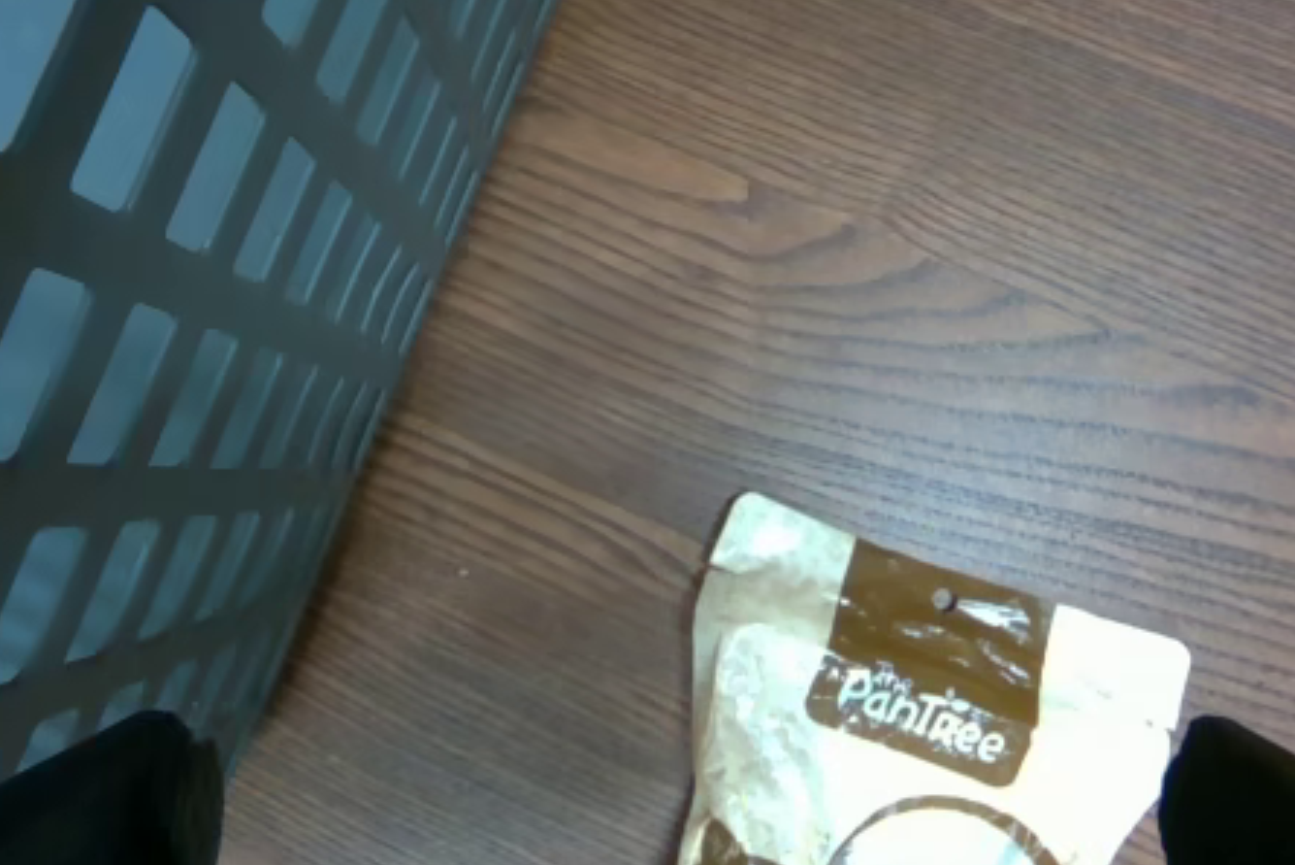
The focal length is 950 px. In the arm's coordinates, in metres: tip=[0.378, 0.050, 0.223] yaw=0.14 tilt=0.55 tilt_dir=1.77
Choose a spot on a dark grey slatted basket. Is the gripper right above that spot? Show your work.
Dark grey slatted basket: at (114, 129)
Going straight down, the gripper lands at: (679, 601)
Error right in the image ≈ -0.072 m
Error up in the image ≈ 0.077 m
Image right, in the arm's axes = (cos(yaw), sin(yaw)) = (cos(0.14), sin(0.14)) = (0.990, 0.140)
Image up, in the arm's axes = (-sin(yaw), cos(yaw)) = (-0.140, 0.990)
Move = error right × image right + error up × image up = -0.072 × (0.990, 0.140) + 0.077 × (-0.140, 0.990) = (-0.082, 0.066) m
New position = tip + move = (0.378, 0.050) + (-0.082, 0.066) = (0.296, 0.116) m
Length of the move = √((-0.082)² + 0.066²) = 0.105 m
Lined up (within 0.02 m)? 0.105 ≥ 0.02, so no
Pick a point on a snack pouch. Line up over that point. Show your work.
Snack pouch: at (935, 715)
Going straight down, the gripper lands at: (679, 601)
Error right in the image ≈ 0.082 m
Error up in the image ≈ -0.034 m
Image right, in the arm's axes = (cos(yaw), sin(yaw)) = (cos(0.14), sin(0.14)) = (0.990, 0.140)
Image up, in the arm's axes = (-sin(yaw), cos(yaw)) = (-0.140, 0.990)
Move = error right × image right + error up × image up = 0.082 × (0.990, 0.140) + (-0.034) × (-0.140, 0.990) = (0.086, -0.022) m
New position = tip + move = (0.378, 0.050) + (0.086, -0.022) = (0.464, 0.028) m
Length of the move = √(0.086² + (-0.022)²) = 0.089 m
Lined up before moving (within 0.02 m)? 0.089 ≥ 0.02, so no
